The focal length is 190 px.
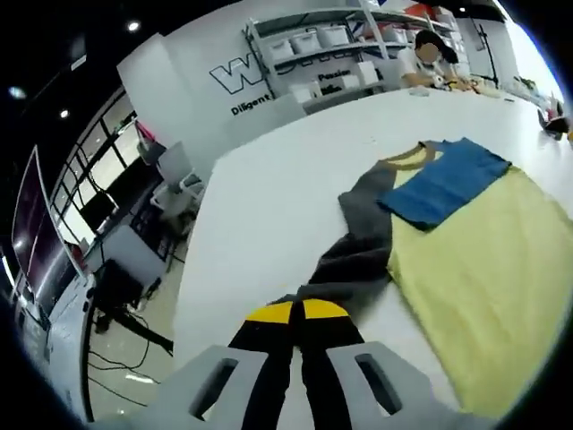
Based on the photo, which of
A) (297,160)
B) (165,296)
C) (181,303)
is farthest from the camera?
(165,296)

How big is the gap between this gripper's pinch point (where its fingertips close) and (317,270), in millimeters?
53

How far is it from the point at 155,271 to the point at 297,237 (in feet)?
6.379

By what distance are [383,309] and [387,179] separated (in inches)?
8.05

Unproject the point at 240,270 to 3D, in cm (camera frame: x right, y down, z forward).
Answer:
(-7.2, 7.9, 25.7)

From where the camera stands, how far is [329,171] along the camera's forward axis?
366 millimetres

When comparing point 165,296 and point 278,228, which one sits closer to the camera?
point 278,228

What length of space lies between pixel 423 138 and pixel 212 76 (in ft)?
8.281

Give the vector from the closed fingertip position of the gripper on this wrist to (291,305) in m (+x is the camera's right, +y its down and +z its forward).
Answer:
(0.003, 0.000, -0.028)

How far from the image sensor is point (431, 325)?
0.109 metres

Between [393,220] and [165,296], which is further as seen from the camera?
[165,296]

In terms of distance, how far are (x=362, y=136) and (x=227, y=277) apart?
17.83 inches

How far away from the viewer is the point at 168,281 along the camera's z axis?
1.475 metres

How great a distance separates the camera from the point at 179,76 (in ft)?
5.041

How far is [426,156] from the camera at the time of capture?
0.913 feet

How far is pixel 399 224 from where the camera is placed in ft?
0.667

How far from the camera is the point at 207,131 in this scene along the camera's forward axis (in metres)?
2.098

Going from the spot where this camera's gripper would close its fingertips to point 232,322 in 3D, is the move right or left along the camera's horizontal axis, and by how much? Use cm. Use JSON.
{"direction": "left", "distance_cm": 6.7}

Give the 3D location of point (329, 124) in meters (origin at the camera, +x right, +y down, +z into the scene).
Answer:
(0.139, -0.324, 0.625)

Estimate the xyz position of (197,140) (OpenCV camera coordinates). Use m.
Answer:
(-1.186, -0.944, 2.074)

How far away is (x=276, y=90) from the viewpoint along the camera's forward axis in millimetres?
2074

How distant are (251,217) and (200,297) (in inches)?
6.78

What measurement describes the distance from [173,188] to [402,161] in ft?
6.853

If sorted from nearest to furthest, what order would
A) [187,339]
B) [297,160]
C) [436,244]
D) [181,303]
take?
[436,244]
[187,339]
[181,303]
[297,160]

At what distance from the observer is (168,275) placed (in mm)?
1553

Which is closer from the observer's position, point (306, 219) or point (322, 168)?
point (306, 219)

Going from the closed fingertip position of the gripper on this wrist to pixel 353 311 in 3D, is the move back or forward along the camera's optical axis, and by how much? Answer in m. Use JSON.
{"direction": "forward", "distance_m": 0.033}
